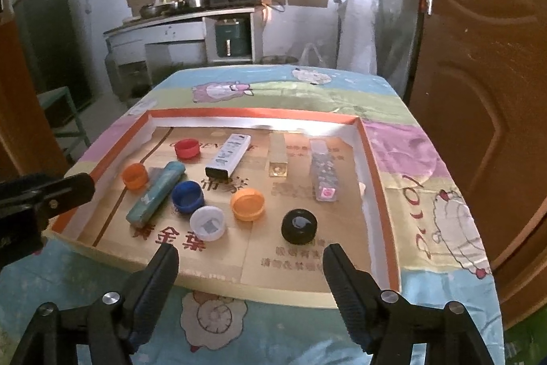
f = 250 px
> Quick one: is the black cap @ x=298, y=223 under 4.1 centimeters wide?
Yes
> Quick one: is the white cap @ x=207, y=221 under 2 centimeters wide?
No
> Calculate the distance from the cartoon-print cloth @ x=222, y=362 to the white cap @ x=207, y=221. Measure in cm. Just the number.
12.0
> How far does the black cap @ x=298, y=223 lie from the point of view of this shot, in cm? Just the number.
19.7
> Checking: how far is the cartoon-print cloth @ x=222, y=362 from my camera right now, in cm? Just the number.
13.1
